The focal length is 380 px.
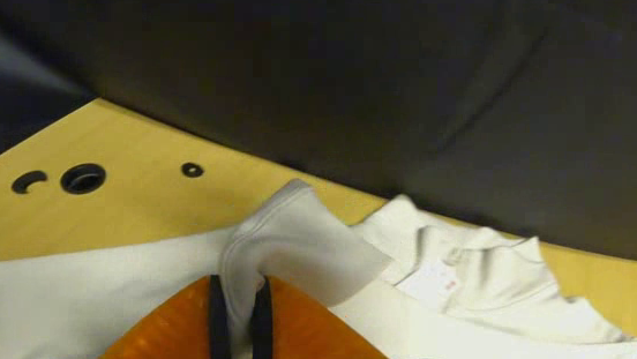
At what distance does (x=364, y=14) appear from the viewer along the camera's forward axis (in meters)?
0.18

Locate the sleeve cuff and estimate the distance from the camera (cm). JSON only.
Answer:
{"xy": [298, 244], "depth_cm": 17.3}

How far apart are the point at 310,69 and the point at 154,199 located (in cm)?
20.4

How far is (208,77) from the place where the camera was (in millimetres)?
275

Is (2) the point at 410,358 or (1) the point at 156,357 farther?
(2) the point at 410,358

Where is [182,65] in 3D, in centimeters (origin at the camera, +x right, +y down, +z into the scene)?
(-10.8, -10.3, 26.9)

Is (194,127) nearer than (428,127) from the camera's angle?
No

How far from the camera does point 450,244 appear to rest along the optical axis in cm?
33.7

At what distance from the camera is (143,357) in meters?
0.08

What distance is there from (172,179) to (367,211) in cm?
19.6

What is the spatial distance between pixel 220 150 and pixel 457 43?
0.29 m

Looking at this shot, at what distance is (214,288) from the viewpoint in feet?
0.42

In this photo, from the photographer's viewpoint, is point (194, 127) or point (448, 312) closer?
point (448, 312)

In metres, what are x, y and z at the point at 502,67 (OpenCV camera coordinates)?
(0.111, -0.066, 0.188)

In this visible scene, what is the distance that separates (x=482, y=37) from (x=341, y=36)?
8.4cm

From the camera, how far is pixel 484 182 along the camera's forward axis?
0.958 feet

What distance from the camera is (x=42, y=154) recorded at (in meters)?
0.34

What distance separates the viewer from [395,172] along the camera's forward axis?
0.32 m
